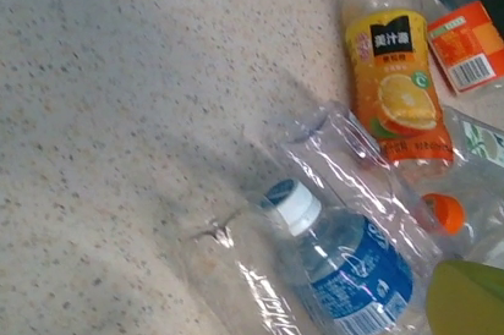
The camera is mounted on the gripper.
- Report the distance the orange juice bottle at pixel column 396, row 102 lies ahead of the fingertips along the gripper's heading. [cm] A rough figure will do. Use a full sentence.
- The fingertips would draw even with the orange juice bottle at pixel column 396, row 102 after a forward move of 25 cm.
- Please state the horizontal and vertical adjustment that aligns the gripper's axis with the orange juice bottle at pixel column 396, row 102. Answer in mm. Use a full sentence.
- Aligning the claw with the orange juice bottle at pixel column 396, row 102 in the tool frame takes 150 mm to the right and 80 mm down.
